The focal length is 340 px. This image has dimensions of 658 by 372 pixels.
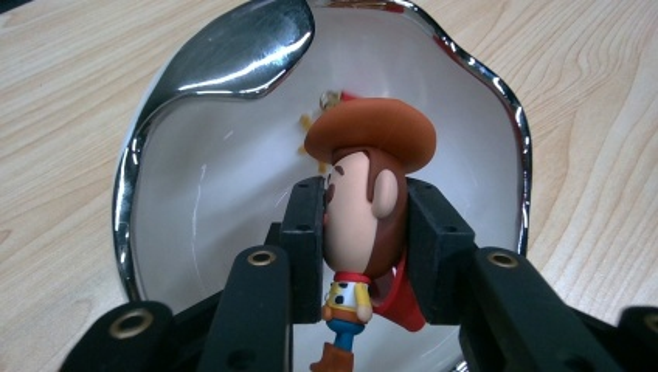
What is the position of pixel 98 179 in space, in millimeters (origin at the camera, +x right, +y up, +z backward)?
(-135, 4, -196)

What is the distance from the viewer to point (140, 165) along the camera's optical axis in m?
0.079

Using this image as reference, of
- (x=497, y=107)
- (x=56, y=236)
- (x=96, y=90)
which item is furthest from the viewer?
(x=96, y=90)

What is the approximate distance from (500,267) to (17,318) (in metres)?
0.217

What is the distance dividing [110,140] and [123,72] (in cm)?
5.5

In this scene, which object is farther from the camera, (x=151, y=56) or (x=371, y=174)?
(x=151, y=56)

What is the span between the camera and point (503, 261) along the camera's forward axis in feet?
0.226

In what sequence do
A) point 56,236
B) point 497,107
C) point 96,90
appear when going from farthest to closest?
point 96,90 → point 56,236 → point 497,107

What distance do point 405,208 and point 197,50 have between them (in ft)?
0.216

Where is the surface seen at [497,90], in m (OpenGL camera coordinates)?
(0.057, 0.032, -0.112)

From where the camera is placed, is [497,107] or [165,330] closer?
[165,330]

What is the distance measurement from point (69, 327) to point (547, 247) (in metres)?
0.249

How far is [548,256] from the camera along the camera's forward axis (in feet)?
0.586

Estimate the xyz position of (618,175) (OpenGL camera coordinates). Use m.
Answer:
(0.174, 0.006, -0.199)

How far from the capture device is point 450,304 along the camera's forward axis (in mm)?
76

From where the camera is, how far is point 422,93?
0.454 ft

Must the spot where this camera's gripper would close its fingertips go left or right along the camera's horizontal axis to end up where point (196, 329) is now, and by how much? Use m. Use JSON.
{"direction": "left", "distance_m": 0.036}

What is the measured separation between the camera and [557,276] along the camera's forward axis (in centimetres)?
17.4

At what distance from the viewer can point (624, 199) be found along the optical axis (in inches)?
7.60

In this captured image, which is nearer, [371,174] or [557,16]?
[371,174]

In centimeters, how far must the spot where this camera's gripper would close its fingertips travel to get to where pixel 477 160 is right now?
5.4

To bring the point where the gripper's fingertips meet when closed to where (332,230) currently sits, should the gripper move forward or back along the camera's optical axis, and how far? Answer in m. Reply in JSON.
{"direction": "back", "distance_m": 0.022}

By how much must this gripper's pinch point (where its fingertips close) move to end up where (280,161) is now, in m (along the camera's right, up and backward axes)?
(-0.034, 0.018, -0.050)

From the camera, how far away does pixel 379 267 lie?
0.089m

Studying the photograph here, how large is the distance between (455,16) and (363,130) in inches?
8.59

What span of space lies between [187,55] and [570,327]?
3.63 inches

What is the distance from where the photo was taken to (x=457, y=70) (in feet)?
0.395
